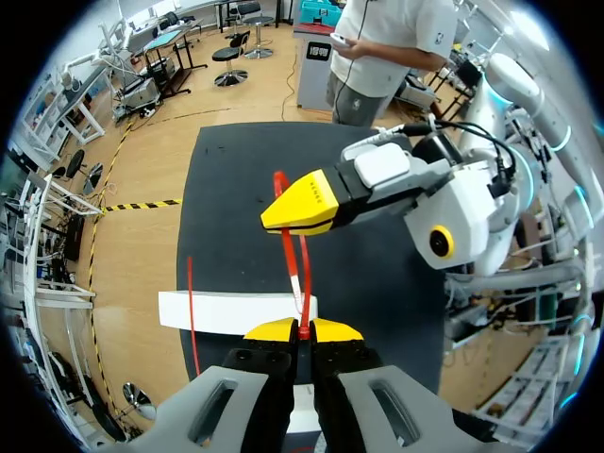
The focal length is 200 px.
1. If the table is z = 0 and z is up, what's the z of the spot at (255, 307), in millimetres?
about 109 millimeters
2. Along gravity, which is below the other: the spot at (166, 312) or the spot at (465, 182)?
the spot at (166, 312)
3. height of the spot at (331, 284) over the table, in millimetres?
about 0 millimeters
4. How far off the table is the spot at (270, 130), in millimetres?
about 0 millimeters
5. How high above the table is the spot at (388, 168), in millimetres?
about 341 millimeters
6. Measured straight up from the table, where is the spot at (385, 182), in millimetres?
about 337 millimeters
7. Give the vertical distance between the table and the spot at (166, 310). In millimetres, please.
about 110 millimeters
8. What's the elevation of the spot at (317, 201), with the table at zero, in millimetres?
about 322 millimeters
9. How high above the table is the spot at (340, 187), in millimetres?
about 327 millimeters
